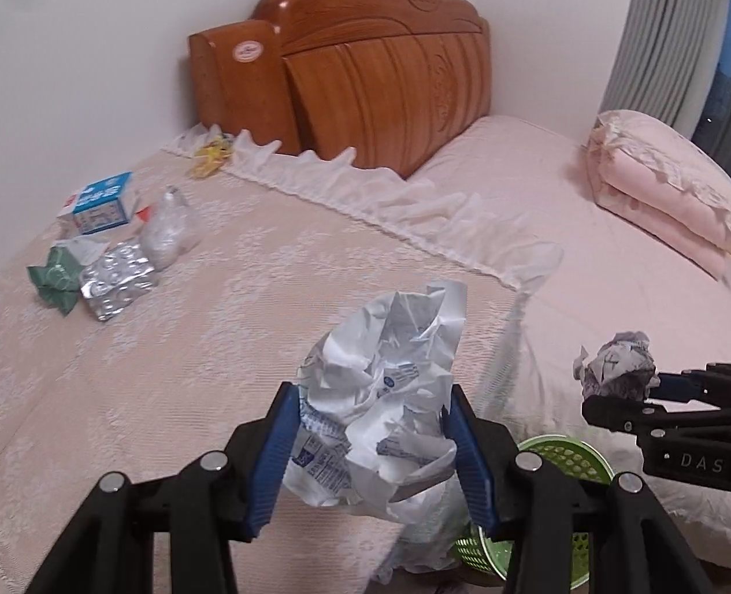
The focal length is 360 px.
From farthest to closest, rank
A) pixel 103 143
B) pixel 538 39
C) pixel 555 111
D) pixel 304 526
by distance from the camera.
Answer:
pixel 555 111
pixel 538 39
pixel 103 143
pixel 304 526

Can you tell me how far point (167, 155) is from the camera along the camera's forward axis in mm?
484

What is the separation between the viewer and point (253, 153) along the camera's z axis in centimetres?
45.8

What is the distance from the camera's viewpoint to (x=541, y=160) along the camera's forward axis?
1.213 m

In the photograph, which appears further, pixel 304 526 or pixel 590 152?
pixel 590 152

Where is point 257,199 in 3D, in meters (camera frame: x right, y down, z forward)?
(-0.125, -0.113, 0.389)

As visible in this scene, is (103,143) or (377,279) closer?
(377,279)

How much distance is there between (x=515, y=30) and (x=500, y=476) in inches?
73.31

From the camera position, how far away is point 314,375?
0.121 m

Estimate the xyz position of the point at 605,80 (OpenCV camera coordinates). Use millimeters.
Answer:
(1116, -1031, 1152)

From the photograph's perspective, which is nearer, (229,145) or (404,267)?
(404,267)

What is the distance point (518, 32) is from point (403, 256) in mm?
1656

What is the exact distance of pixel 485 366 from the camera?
0.814ft

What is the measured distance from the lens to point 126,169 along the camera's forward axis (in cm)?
46.1

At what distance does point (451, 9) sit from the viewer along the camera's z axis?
91.7 centimetres

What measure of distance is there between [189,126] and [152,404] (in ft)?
1.699

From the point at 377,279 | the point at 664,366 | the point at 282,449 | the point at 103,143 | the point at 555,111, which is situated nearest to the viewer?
the point at 282,449

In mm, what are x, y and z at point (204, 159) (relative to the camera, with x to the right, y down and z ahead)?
(-216, -186, 420)

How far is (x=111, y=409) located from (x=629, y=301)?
1.027m

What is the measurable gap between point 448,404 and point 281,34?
643mm

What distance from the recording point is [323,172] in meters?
0.411

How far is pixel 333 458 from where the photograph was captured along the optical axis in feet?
0.372

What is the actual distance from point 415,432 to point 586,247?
0.993 meters
